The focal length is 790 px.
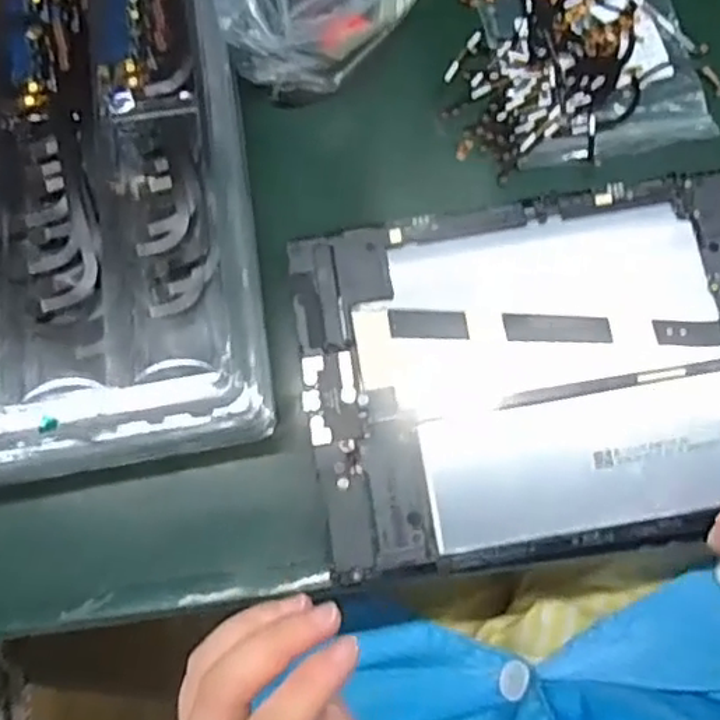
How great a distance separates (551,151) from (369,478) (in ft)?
0.59

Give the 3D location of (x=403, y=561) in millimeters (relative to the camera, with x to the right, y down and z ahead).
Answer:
(18, 80, 321)

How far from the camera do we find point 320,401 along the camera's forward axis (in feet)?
1.10

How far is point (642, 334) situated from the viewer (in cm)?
33.6

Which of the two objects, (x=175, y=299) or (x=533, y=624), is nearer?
(x=175, y=299)

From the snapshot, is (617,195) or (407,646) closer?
(617,195)

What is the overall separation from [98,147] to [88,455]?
128 millimetres

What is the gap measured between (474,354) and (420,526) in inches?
3.00

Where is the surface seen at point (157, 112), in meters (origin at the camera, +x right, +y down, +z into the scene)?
(-0.087, -0.107, 0.336)

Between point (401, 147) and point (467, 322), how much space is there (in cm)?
10.3

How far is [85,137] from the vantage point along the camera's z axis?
1.085 feet

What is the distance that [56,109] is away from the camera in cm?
33.7

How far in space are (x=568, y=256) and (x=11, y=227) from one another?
0.773ft

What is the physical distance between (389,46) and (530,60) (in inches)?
2.87

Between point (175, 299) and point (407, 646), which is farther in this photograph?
point (407, 646)

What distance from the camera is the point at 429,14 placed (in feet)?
1.31

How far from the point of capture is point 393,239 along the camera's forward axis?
35.0 cm

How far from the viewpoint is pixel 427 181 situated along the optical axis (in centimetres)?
38.1

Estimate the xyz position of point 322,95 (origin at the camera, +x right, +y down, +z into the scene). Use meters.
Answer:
(-0.019, -0.135, 0.393)

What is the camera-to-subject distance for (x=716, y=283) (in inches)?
13.26

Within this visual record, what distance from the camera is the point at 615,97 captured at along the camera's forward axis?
0.38 m
